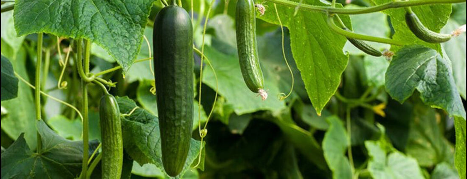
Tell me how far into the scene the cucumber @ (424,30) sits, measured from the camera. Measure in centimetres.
105 centimetres
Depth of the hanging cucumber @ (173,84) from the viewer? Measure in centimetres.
98 centimetres
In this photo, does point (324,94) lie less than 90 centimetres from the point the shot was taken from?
Nope
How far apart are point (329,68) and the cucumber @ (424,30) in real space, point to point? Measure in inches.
9 inches
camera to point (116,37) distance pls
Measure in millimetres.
976 millimetres
